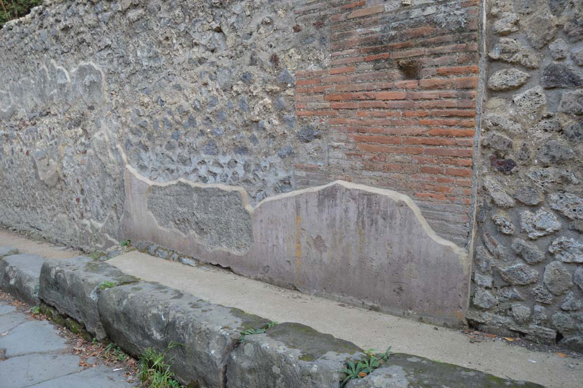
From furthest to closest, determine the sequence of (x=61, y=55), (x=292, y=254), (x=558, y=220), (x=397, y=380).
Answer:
(x=61, y=55)
(x=292, y=254)
(x=558, y=220)
(x=397, y=380)

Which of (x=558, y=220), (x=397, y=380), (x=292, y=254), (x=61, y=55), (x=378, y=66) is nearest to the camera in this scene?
(x=397, y=380)

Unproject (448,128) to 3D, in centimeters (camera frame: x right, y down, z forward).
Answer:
(84, -35, 248)

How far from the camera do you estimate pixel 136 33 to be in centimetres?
434

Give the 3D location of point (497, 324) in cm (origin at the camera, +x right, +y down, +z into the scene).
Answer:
(112, 71, 250)

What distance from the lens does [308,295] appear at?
10.5 feet

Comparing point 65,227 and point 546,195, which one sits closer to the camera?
point 546,195

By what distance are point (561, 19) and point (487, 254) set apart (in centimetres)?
121

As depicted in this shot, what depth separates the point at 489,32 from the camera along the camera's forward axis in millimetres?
2391

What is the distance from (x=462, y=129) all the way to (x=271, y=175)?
56.7 inches

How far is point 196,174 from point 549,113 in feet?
8.92

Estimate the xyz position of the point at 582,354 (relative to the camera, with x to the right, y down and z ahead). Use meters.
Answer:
(1.42, 0.79, 2.26)

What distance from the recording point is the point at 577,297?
226 cm

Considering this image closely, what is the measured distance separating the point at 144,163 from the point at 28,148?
2.66m

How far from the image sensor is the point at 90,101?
16.4ft

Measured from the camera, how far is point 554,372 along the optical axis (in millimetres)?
2109

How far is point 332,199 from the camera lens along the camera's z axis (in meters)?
2.99

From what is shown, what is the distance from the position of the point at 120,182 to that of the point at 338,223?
2721 mm

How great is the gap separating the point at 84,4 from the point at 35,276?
2.79 m

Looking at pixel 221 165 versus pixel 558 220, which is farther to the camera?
pixel 221 165

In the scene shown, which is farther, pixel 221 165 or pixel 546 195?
pixel 221 165

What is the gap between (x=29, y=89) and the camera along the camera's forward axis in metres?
5.90

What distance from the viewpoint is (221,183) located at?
3777mm
